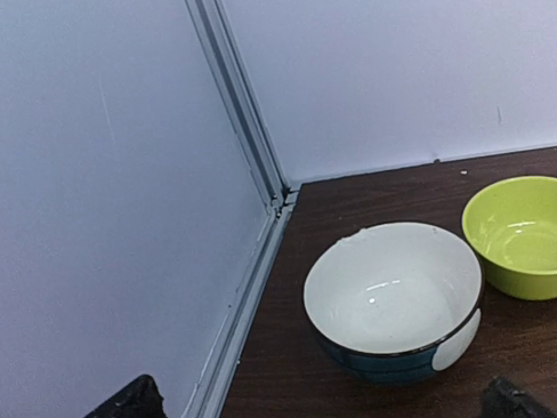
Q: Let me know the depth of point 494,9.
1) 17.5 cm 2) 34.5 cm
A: 2
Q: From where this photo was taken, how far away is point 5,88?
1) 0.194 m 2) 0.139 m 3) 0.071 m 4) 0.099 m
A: 1
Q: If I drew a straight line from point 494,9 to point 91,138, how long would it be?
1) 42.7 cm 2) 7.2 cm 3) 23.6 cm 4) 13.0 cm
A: 1
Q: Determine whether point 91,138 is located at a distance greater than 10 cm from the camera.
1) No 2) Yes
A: 2
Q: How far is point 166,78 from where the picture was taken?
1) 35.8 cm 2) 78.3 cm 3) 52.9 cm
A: 1
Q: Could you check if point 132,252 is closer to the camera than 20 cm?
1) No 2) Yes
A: 1
